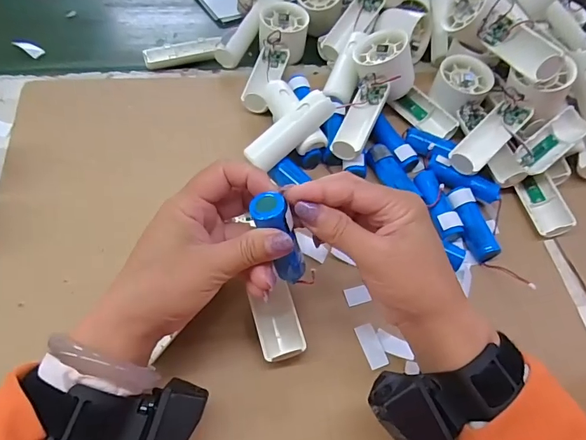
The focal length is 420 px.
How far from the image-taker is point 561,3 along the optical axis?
451 millimetres

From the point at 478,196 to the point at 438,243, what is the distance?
18.1 centimetres

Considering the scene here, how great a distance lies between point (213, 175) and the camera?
26.0 centimetres

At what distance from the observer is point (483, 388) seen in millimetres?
251

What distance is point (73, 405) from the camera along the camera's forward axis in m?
0.229

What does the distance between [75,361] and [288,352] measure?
0.482 feet

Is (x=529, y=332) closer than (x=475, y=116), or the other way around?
(x=529, y=332)

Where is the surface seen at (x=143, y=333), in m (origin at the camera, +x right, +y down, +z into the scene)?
(-0.086, 0.066, 0.245)

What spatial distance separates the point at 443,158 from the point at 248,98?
21.1 centimetres

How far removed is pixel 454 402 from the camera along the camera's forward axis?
25.9cm

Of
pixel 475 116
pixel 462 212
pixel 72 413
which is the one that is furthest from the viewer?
pixel 475 116

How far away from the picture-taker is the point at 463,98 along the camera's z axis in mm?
440

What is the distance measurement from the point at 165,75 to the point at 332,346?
1.159ft

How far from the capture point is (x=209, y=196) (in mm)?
262

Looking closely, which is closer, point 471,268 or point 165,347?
point 165,347

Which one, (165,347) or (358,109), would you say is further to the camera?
(358,109)

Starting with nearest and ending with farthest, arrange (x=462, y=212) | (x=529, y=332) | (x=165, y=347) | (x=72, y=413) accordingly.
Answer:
(x=72, y=413) < (x=165, y=347) < (x=529, y=332) < (x=462, y=212)

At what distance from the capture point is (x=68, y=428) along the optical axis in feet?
0.738

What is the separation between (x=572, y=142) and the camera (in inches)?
16.88

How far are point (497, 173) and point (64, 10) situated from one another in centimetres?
56.2

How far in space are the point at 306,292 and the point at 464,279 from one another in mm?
141

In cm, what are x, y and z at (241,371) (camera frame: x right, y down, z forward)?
(-4.1, 12.0, 33.6)

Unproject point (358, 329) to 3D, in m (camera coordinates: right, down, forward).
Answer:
(0.054, 0.090, 0.349)
